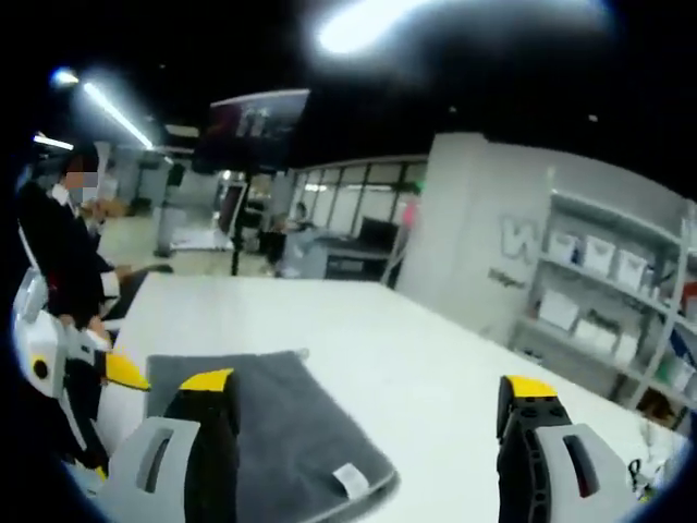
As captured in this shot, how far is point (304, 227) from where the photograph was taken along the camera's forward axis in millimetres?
2889

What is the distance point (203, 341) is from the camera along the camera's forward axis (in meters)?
0.41

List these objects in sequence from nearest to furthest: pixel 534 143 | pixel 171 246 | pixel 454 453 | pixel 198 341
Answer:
pixel 454 453, pixel 198 341, pixel 171 246, pixel 534 143

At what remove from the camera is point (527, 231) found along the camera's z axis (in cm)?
203.1

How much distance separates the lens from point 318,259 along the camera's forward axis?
254.4 centimetres

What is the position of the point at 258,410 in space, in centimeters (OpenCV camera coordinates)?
(-16.7, 22.4, 29.8)

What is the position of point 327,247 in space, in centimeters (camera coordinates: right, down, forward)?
(-37.6, -25.9, 247.9)

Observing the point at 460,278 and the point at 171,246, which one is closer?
the point at 171,246

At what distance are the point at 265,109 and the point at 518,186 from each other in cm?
261.5

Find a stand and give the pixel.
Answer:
(236, 242)

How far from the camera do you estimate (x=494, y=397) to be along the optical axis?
0.46 metres

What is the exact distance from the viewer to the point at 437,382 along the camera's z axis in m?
0.50

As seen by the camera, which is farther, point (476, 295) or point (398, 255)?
point (398, 255)

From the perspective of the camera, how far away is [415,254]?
295.0 cm

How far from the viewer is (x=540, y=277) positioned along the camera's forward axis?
191.0cm

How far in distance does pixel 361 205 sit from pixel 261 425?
4.75 meters

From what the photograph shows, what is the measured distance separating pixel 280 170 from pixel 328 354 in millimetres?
645

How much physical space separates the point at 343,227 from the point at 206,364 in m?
4.87
